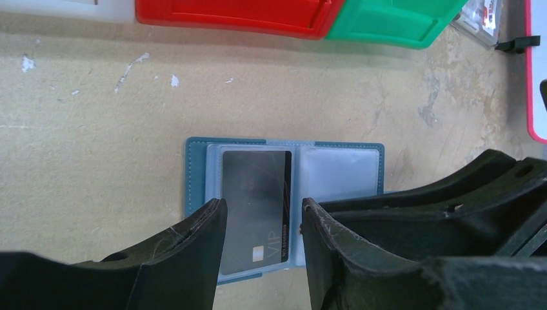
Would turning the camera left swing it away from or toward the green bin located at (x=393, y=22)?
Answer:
Away from.
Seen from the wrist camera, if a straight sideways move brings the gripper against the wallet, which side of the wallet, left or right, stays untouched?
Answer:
Left.
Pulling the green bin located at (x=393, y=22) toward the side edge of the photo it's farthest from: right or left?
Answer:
Left.
